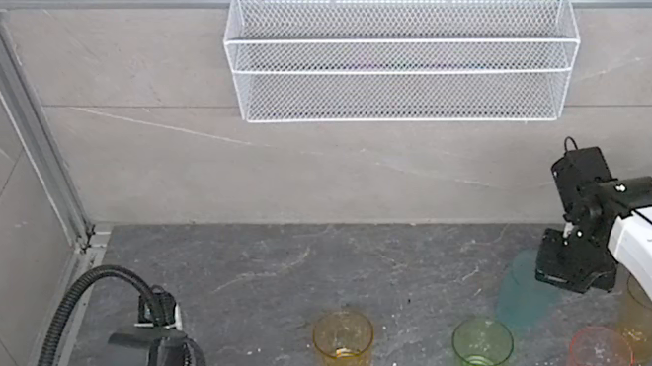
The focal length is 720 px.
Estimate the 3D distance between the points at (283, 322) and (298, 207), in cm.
23.5
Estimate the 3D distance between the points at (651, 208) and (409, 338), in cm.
44.8
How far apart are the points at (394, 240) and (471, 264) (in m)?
0.138
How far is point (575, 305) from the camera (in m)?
1.135
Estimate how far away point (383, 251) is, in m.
1.207
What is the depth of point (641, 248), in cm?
71.9
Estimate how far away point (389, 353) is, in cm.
107.1
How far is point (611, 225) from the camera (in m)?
0.754
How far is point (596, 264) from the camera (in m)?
0.879
